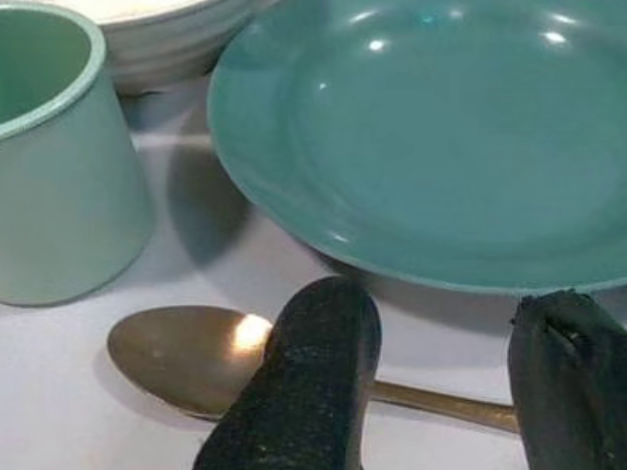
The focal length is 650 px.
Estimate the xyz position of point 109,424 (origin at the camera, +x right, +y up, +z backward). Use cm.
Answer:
(-6.7, -6.3, -22.1)

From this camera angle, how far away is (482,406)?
0.682 feet

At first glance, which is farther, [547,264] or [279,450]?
[547,264]

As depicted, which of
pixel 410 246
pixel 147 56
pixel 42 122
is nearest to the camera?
pixel 42 122

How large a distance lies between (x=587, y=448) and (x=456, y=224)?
19.4 centimetres

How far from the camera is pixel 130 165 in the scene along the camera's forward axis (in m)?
0.25

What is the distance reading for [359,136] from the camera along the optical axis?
29.8 cm

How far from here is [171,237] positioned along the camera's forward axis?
276 mm

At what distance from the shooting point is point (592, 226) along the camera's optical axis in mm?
248

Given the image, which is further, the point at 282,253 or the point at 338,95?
the point at 338,95

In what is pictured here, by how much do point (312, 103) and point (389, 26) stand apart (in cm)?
6.9

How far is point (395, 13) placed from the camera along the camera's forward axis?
0.34 metres

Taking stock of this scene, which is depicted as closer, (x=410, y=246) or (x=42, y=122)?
(x=42, y=122)

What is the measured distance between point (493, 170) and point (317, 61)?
10.7 cm

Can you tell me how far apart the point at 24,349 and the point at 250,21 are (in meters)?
0.18

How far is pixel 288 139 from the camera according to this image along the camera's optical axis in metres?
0.29

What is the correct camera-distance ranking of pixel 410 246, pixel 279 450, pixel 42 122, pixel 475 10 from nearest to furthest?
pixel 279 450 < pixel 42 122 < pixel 410 246 < pixel 475 10

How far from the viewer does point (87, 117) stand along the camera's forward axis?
220 millimetres

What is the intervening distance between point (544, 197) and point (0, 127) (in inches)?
7.77

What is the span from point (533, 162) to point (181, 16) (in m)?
0.16

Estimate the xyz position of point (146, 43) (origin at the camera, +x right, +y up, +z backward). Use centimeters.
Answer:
(-6.9, 8.0, -28.4)

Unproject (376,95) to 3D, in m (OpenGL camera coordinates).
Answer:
(0.031, 0.067, -0.317)

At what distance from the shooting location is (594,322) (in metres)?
0.08
